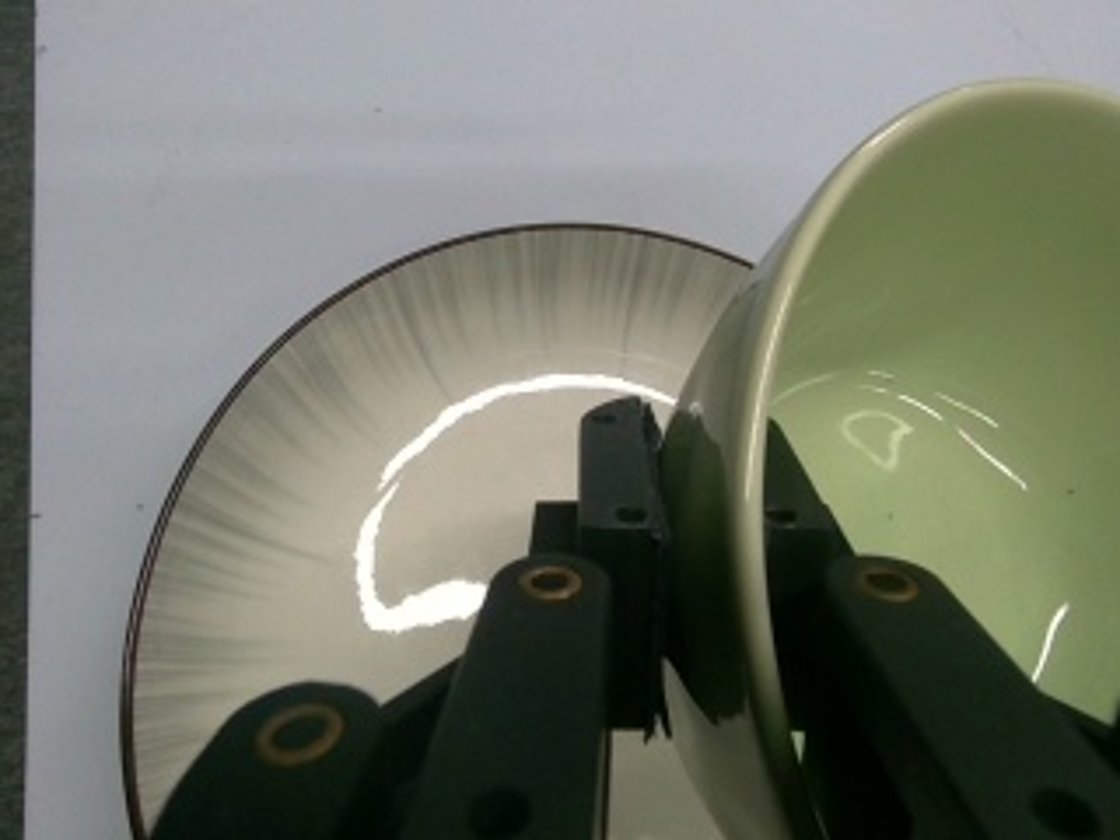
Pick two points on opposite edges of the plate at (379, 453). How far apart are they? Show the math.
Physical size ≈ 13.8 cm
Opposite edges: (127, 775), (597, 227)
Size in pixels = √((597 - 127)² + (775 - 227)²) = 722 px
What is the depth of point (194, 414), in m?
0.168
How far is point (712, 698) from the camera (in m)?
0.074
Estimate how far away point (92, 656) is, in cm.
14.6
